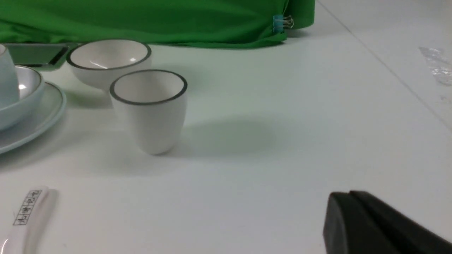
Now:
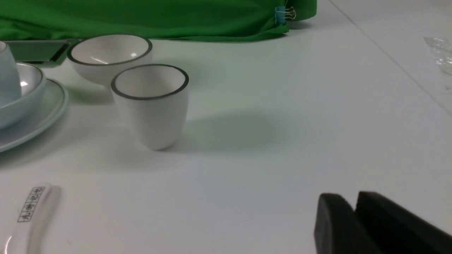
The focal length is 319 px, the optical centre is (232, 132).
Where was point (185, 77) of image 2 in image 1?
[183, 83]
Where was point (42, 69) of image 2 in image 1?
[41, 72]
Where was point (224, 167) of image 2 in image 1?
[221, 173]
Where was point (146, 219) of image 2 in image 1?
[142, 224]
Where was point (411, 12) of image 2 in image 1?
[407, 23]
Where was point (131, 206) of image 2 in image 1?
[128, 210]
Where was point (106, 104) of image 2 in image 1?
[104, 109]
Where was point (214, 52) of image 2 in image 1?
[212, 58]
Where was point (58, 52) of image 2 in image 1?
[57, 56]
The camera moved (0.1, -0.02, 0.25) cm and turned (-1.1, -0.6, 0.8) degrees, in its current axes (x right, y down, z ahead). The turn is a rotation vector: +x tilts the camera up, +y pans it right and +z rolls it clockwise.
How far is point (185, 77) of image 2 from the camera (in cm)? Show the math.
In image 1: (183, 83)
Lens distortion: small
Corrected for the turn = (183, 83) rotated by (1.1, 0.6, -0.8) degrees = (186, 77)
Disparity in x = 186 - 185 = 1 px, too small to triangulate
Depth by eye ≈ 33.7 cm
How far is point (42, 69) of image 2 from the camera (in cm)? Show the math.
In image 1: (41, 72)
Lens distortion: small
Corrected for the turn = (41, 72) rotated by (1.1, 0.6, -0.8) degrees = (44, 69)
Disparity in x = 44 - 42 = 2 px, too small to triangulate
Depth by eye ≈ 51.9 cm
